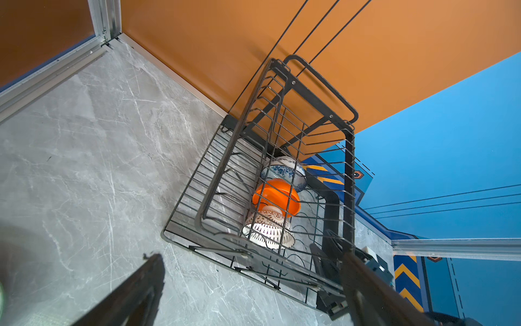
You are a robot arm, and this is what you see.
1. Which horizontal side of the white lattice bowl at (268, 224) does the robot's hand occupy in the photo?
left
2. Would moving the gripper left take it toward the plain orange bowl at (275, 195)?
No
3. Along the gripper's pointing axis, does a displacement of 200 mm bring the fingertips beyond the plane level with the blue-white floral bowl at (283, 165)?
No
